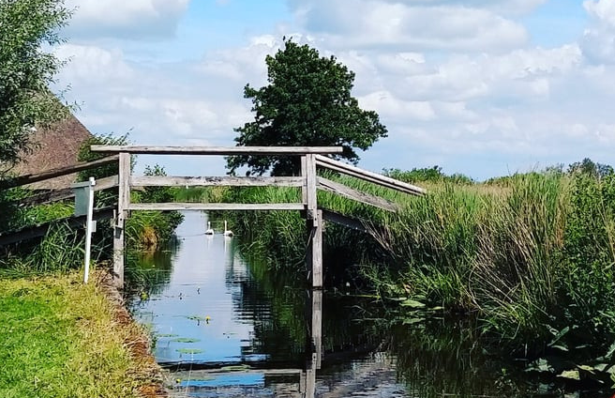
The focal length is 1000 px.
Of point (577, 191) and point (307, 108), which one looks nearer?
point (577, 191)

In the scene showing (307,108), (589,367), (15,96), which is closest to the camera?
(589,367)

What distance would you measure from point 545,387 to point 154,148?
9564 millimetres

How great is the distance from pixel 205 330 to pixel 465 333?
3.82 metres

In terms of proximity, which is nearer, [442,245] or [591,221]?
[591,221]

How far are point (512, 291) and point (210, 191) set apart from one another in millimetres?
37333

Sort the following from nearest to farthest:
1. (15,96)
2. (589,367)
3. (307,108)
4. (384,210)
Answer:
(589,367), (15,96), (384,210), (307,108)

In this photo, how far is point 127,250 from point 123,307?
260 inches

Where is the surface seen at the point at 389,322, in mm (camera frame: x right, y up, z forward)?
(1314, -1975, 15943)

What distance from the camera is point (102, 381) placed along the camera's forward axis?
8148mm

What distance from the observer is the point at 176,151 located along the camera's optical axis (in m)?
18.3

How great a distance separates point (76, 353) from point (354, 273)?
1165 centimetres

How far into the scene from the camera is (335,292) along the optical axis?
20.0 metres

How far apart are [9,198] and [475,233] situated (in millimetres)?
9601

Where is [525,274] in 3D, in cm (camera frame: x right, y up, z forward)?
(284, -98, 1297)

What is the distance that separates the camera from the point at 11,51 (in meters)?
15.1

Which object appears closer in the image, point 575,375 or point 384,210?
point 575,375

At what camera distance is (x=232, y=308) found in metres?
17.5

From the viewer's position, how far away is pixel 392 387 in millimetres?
11062

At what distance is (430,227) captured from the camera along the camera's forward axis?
55.1 ft

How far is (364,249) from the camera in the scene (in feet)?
67.3

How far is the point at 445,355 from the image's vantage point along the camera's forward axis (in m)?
13.0

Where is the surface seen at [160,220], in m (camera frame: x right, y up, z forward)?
(-4.45, -0.64, 30.25)
